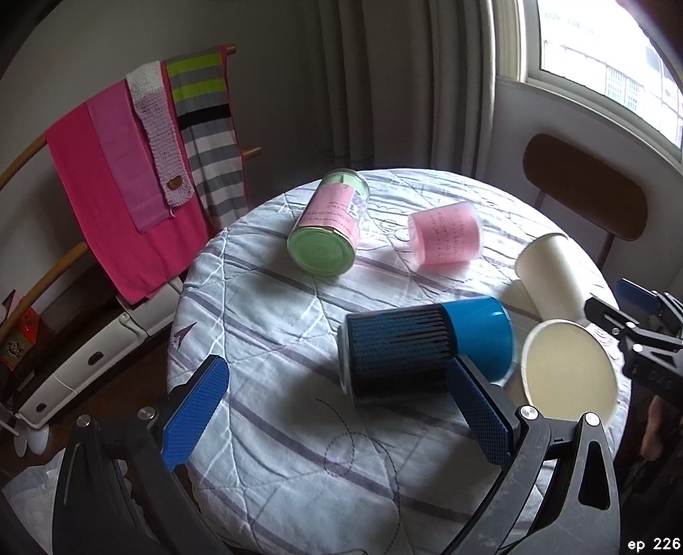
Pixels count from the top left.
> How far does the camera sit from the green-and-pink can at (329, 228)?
Approx. 8.9 in
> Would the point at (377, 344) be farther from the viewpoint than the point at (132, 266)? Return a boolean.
False
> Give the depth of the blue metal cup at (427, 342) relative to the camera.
Approx. 5.5 in
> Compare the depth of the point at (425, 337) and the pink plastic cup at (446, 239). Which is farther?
The pink plastic cup at (446, 239)
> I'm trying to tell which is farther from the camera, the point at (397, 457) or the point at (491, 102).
The point at (491, 102)
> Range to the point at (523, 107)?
Approx. 20.3 in
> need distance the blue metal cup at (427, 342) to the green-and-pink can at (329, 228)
Approx. 5.2 in
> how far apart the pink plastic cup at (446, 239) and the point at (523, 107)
Approx. 29.1 in
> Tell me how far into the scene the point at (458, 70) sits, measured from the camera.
Approx. 20.9 in
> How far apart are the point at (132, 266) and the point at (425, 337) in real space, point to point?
Approx. 39.7 in
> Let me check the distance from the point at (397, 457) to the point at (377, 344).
Approx. 3.3 in
